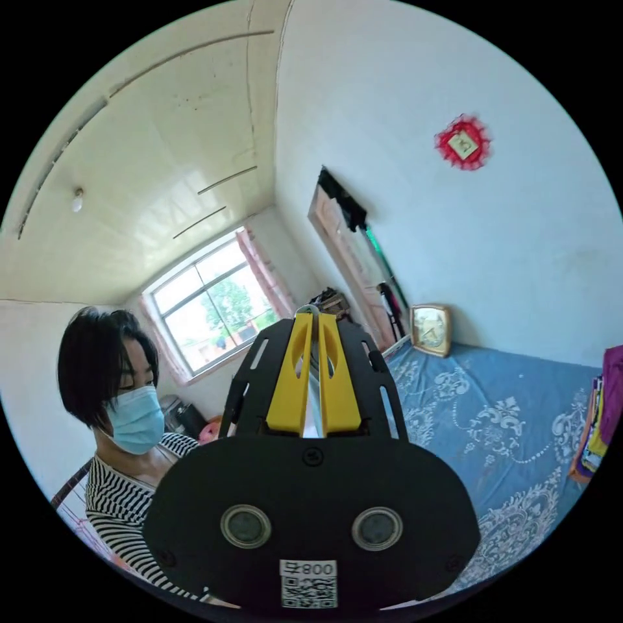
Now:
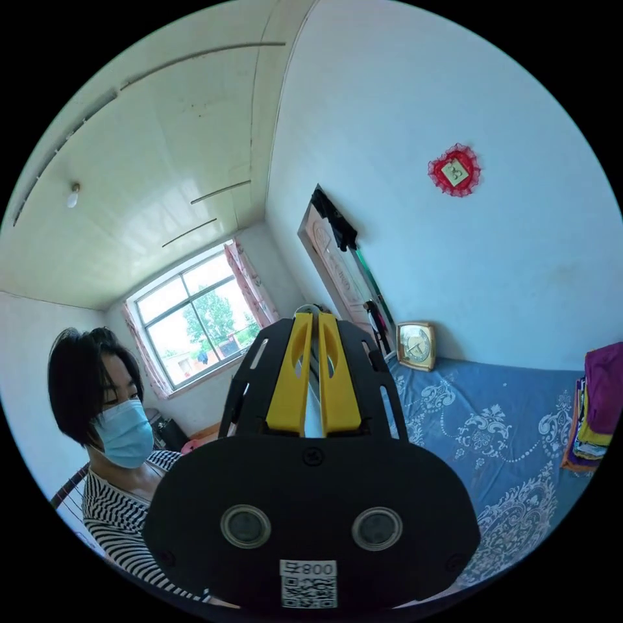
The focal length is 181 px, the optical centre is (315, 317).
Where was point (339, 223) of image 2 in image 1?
[347, 203]
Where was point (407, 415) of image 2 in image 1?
[419, 403]
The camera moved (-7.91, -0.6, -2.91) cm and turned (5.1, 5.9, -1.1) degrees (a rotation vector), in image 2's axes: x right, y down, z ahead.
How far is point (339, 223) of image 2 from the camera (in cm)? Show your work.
In image 1: (347, 203)
Lens distortion: too large to triangulate
Estimated depth: about 182.2 cm
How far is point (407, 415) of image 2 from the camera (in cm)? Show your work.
In image 1: (419, 403)
Lens distortion: too large to triangulate
Estimated depth: about 128.7 cm
